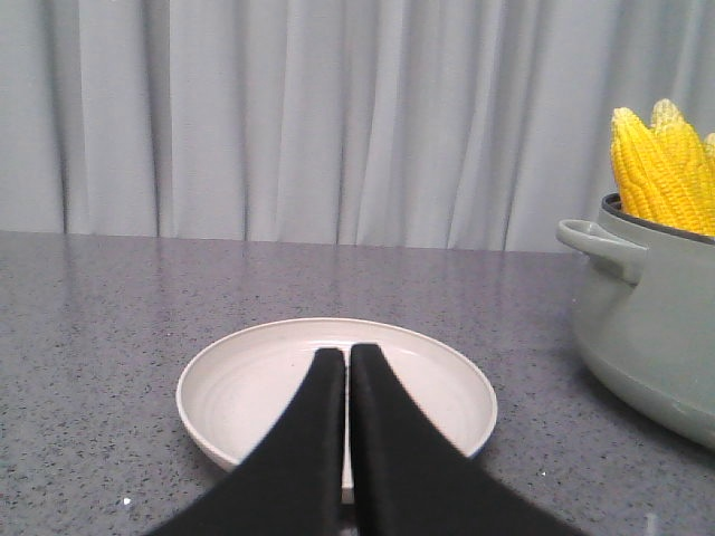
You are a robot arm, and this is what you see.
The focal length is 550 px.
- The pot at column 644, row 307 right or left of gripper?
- right
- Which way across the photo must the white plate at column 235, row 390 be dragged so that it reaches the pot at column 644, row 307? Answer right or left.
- right
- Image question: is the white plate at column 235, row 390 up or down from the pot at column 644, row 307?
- down
